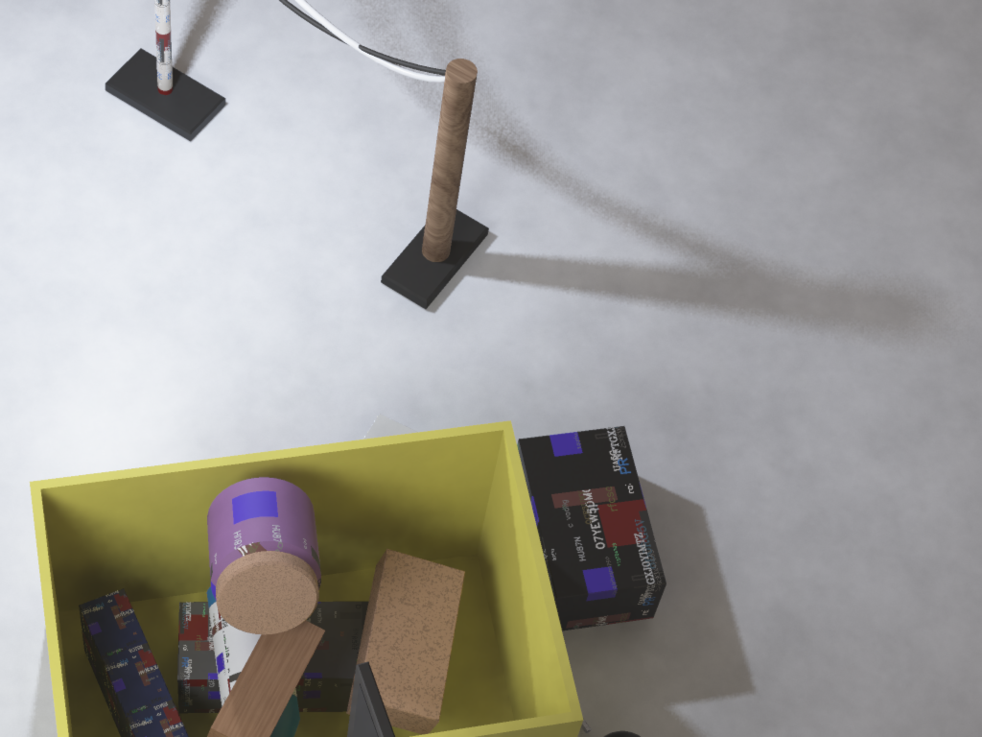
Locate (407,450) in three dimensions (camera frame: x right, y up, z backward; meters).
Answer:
(-0.067, -0.065, -1.747)

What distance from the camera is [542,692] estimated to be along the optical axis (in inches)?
67.86

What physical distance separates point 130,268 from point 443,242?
0.966 ft

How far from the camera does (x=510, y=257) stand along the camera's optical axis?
2.11 metres

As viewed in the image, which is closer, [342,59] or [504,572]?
[504,572]

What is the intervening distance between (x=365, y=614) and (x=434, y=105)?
0.61 meters

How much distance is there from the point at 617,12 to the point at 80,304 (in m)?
0.65

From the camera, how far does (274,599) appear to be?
1.65m

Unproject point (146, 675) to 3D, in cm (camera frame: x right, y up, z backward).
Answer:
(-27.4, -24.4, -174.6)

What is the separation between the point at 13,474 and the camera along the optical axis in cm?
193.1

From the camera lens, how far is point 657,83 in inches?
88.37

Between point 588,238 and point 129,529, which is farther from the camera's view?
point 588,238

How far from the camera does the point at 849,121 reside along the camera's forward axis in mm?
2244

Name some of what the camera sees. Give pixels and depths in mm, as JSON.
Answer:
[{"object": "jar", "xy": [264, 556], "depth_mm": 1630}]

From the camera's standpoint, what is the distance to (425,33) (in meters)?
2.25

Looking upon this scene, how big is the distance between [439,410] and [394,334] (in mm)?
91

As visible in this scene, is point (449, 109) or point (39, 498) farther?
point (449, 109)

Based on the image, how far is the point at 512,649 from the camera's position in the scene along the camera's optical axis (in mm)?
1823
